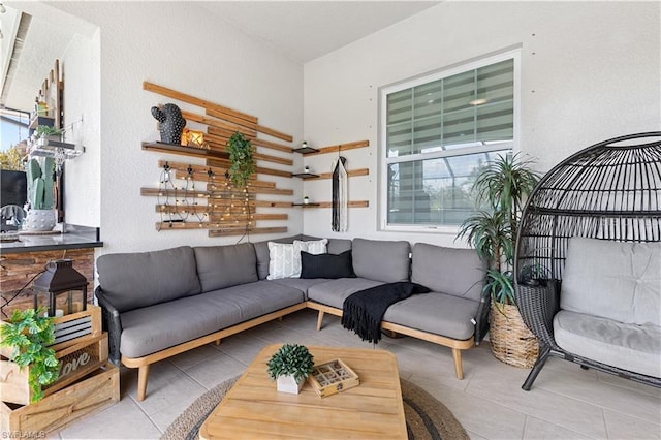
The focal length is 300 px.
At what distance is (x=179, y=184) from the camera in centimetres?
287

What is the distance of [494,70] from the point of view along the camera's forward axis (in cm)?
281

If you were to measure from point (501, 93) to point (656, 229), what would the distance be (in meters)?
1.56

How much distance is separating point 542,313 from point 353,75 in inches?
123

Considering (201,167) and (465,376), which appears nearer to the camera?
(465,376)

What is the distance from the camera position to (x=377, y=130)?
348cm

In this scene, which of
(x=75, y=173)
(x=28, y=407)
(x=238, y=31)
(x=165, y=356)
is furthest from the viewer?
(x=238, y=31)

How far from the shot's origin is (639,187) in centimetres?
214

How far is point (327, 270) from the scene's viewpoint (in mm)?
3164

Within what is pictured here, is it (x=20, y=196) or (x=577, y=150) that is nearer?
(x=577, y=150)

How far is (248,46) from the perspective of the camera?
346cm

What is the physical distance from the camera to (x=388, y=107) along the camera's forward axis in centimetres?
351

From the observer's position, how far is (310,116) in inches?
163

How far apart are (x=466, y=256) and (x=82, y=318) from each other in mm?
2735

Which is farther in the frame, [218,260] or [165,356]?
[218,260]

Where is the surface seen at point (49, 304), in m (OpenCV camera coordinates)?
(-1.58, 0.47, 1.70)

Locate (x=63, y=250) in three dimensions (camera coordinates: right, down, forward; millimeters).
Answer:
(-1887, 215, 2141)

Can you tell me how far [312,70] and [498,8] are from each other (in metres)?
2.25

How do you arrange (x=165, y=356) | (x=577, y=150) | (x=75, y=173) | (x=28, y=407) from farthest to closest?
(x=75, y=173) → (x=577, y=150) → (x=165, y=356) → (x=28, y=407)

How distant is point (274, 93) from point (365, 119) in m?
1.20

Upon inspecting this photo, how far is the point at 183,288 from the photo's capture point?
2.50 metres

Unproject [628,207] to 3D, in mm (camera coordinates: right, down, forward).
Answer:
(2143, -93, 2178)

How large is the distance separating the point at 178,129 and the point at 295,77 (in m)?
2.02
